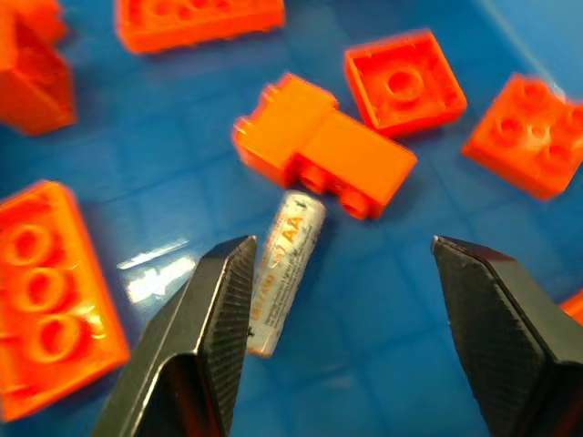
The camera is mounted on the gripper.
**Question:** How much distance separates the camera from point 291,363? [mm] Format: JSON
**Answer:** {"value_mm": 120}

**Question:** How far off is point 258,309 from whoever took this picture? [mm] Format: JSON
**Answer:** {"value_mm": 111}

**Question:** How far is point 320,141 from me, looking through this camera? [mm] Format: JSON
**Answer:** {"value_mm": 126}

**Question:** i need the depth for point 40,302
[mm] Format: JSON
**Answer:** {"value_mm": 116}

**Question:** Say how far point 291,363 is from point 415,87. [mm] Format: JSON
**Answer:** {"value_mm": 111}

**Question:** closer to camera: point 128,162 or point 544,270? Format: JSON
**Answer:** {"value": "point 544,270"}

